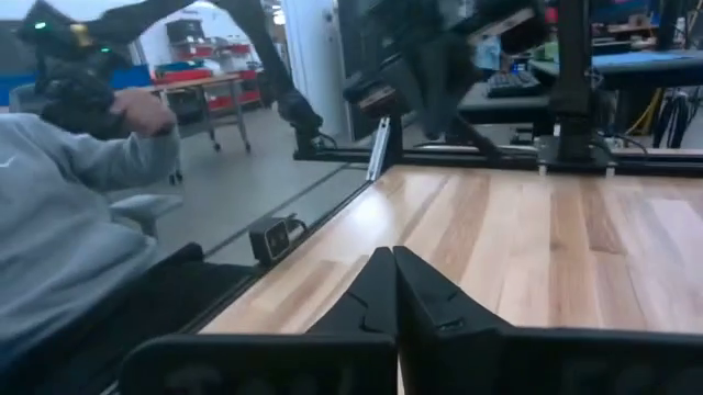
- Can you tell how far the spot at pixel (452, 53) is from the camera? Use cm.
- It's 28.5 cm away.
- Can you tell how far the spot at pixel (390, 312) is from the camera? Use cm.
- Its depth is about 6.7 cm.
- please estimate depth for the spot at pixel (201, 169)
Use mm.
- It's roughly 4146 mm from the lens.
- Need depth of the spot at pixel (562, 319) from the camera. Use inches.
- That's 13.1 in.
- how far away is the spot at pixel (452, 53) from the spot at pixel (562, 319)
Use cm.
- Approximately 26.3 cm.
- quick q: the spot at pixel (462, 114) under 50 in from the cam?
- Yes
